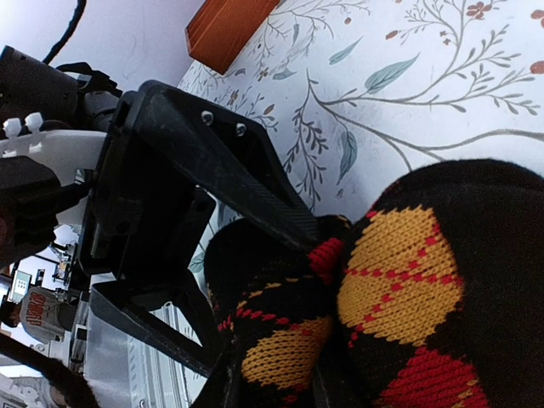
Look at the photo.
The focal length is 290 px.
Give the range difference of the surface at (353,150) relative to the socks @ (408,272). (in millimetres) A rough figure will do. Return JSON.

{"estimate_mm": 64}

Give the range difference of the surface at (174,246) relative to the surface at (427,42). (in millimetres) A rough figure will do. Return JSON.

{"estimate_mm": 47}

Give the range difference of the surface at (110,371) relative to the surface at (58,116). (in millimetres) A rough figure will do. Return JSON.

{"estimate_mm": 172}

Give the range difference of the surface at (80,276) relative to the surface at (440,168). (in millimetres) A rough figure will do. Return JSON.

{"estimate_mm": 3022}

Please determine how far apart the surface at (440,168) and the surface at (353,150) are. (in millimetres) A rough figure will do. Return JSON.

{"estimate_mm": 63}

